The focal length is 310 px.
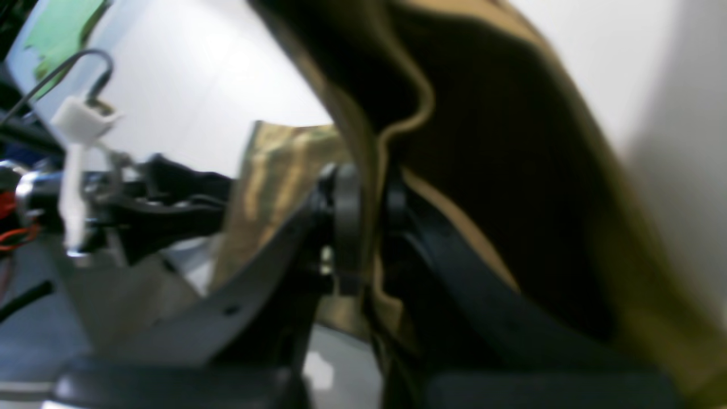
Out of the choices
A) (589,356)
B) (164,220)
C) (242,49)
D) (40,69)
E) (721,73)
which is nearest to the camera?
(589,356)

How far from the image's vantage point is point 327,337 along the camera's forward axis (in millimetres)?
253

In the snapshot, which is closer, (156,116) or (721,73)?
(721,73)

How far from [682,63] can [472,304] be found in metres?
0.264

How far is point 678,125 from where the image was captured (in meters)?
0.196

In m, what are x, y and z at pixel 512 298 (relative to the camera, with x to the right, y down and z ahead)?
(0.029, 0.018, 0.061)

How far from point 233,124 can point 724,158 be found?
0.423 meters

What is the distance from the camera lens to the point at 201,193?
310mm

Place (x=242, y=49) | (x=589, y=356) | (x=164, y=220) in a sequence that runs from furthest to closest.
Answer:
(x=242, y=49), (x=164, y=220), (x=589, y=356)

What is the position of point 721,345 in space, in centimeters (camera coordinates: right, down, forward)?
(19.4, 7.6, 16.4)

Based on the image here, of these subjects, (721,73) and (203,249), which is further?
(203,249)

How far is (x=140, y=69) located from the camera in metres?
0.505

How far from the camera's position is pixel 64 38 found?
0.650 metres

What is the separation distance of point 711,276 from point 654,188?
2.24 inches

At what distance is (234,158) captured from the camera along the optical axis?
356 mm

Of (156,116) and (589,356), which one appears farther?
(156,116)

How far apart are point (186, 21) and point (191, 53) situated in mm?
79

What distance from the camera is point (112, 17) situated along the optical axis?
2.015 feet

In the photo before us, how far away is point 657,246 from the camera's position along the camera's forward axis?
178 millimetres

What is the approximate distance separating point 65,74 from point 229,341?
2.910ft

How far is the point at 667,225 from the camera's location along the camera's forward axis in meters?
0.185

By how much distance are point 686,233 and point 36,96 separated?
1060 mm

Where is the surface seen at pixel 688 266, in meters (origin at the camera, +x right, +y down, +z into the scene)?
(0.186, 0.035, 0.176)
